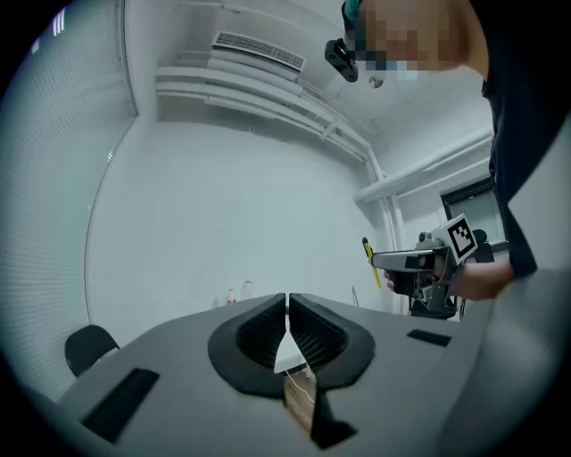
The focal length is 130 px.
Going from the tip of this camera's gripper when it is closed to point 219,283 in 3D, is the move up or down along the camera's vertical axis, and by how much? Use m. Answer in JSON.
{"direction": "down", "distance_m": 0.373}

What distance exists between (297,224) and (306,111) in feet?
5.416

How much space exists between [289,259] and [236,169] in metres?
1.030

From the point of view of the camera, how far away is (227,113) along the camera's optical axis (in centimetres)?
132.3

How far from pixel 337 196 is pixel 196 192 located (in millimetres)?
1748

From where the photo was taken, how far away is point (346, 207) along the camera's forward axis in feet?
6.253

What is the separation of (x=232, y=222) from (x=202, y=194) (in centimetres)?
36.7

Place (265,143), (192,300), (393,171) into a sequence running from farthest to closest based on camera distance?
(393,171) → (265,143) → (192,300)

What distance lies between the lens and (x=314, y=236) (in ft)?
4.862

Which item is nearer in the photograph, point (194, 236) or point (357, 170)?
point (194, 236)

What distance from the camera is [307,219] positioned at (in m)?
1.489

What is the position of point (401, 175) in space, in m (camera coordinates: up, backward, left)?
(0.681, -1.346, -1.471)

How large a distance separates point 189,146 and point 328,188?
1750 mm

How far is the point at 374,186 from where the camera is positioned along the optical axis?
5.628 ft

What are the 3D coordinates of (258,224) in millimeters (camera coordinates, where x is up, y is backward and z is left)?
(37, -1210, 252)

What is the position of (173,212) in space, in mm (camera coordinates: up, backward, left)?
(125, -885, 893)

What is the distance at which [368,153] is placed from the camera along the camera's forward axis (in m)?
1.797

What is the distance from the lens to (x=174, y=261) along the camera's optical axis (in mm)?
818

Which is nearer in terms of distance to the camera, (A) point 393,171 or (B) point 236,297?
(B) point 236,297

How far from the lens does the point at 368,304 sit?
169.7cm

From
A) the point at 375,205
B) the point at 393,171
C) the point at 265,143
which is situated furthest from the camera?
the point at 375,205

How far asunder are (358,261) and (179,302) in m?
2.068

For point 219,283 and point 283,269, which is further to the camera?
point 283,269

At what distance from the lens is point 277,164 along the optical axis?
4.846ft

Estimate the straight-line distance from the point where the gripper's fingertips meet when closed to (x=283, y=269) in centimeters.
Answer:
115.7

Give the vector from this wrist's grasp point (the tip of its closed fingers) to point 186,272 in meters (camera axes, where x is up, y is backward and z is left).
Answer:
(-0.276, -0.732, 0.751)

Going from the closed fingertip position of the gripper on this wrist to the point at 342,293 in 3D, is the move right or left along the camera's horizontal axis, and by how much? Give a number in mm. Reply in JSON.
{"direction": "right", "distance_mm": 683}
